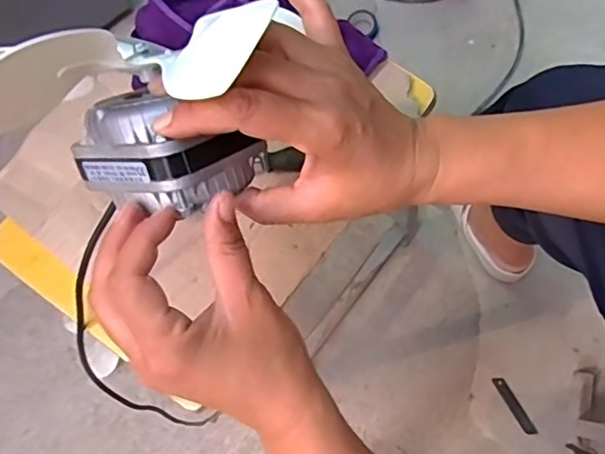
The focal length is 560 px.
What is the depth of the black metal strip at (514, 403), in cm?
85.6
